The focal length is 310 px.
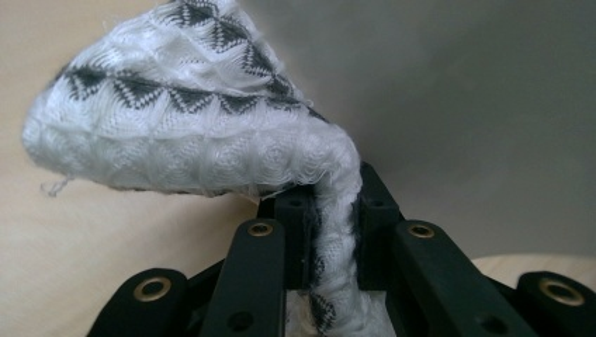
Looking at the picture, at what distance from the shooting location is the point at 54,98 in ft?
0.223

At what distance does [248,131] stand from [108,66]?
3.6 centimetres

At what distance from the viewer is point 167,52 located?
0.077 meters

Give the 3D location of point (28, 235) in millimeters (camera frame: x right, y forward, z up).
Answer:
(-123, 139, -31)

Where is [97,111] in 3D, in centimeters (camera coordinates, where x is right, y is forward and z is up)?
(-4.4, 6.7, 1.3)

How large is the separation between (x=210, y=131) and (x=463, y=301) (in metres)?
0.061

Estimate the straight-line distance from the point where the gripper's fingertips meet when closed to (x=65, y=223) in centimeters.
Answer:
12.6

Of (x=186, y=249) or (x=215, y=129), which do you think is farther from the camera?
(x=186, y=249)

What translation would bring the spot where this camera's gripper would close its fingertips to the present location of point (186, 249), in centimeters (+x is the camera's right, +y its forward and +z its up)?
(-6.5, 3.7, -3.3)

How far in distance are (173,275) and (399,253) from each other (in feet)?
0.162

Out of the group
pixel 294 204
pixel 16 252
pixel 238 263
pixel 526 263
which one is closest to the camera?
pixel 238 263

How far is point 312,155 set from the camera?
78 millimetres

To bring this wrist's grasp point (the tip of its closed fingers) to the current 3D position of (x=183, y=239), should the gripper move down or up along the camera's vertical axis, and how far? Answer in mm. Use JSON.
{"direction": "down", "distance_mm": 28}

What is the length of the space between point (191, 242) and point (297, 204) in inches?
3.65

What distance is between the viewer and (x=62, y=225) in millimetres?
144

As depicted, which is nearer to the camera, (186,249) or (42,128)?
(42,128)

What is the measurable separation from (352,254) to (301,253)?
14 mm

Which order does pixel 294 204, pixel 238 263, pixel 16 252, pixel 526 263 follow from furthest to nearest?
1. pixel 526 263
2. pixel 16 252
3. pixel 294 204
4. pixel 238 263

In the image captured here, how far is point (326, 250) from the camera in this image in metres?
0.082

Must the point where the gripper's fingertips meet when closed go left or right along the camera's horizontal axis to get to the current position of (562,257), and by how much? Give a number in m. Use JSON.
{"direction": "right", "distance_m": 0.163}

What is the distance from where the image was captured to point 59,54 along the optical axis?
190mm

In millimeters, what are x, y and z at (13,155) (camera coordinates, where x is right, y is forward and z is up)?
(-145, 154, 7)

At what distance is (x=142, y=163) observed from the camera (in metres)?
0.070

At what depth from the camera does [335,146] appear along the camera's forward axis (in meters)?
0.081

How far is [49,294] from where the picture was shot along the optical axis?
13.0 centimetres

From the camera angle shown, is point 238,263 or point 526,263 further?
point 526,263

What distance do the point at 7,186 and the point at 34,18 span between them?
12.3 centimetres
